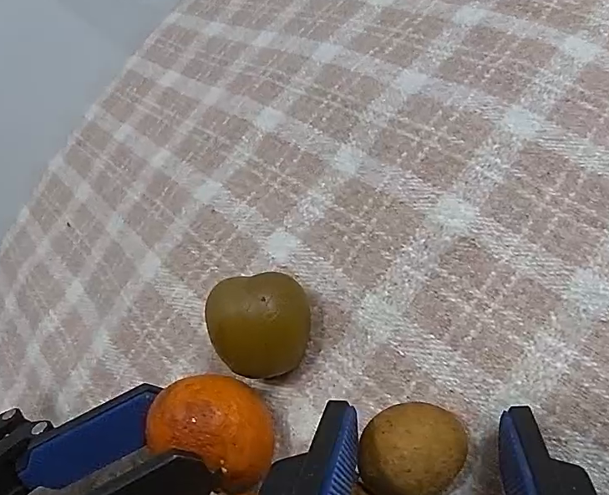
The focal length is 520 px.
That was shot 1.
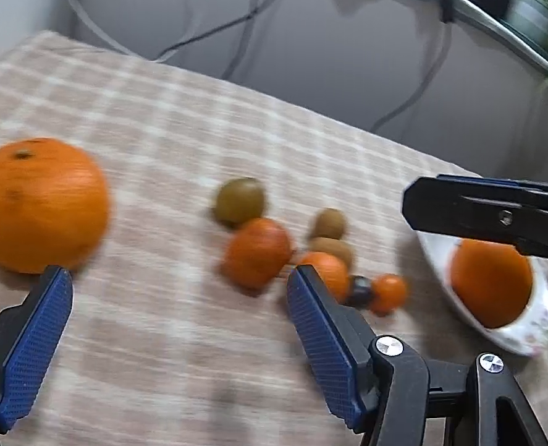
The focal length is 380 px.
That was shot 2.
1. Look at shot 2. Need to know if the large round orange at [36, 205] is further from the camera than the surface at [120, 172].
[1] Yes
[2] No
[2]
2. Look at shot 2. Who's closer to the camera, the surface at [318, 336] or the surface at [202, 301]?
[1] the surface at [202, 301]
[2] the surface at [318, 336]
[2]
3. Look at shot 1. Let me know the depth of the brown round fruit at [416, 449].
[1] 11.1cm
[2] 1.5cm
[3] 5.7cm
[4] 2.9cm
[1]
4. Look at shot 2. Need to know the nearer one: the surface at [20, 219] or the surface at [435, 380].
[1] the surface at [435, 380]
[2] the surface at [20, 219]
[1]
